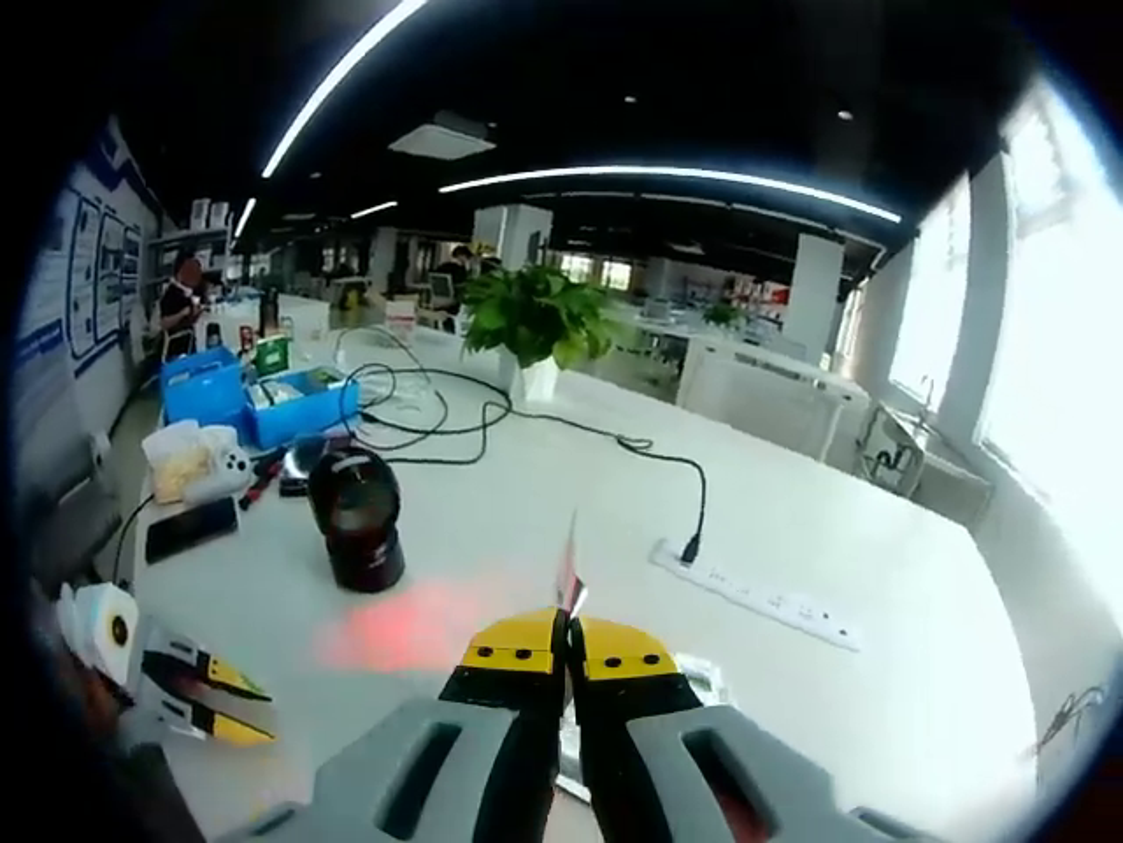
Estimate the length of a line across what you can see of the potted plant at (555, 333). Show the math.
Physical size ≈ 30.6 cm
Edge pixels: (465, 333), (609, 333)
Size in the image = 609 - 465 = 144 px
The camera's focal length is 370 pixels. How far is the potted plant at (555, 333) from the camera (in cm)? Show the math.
Depth = focal length × physical size / size in the image = 370 × 30.6 / 144 = 78.6 cm
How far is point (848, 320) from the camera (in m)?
4.01
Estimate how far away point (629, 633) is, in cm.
8.9
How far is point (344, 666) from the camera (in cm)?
21.6
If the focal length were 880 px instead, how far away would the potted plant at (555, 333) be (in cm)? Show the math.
Depth = focal length × physical size / size in the image = 880 × 30.6 / 144 = 187.0 cm
